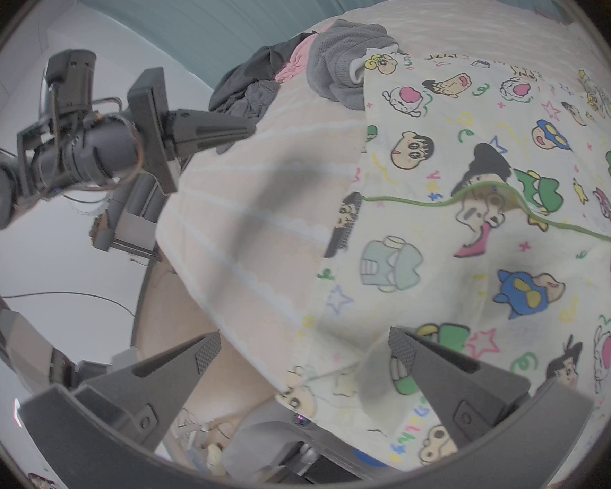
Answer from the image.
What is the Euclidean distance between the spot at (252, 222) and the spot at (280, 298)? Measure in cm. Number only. 11.6
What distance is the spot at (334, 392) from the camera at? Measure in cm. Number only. 11.3
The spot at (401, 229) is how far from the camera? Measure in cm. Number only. 13.2
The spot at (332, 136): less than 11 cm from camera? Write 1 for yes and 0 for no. 0
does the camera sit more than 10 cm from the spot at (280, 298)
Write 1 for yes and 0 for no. 1
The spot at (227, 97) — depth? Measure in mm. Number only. 395
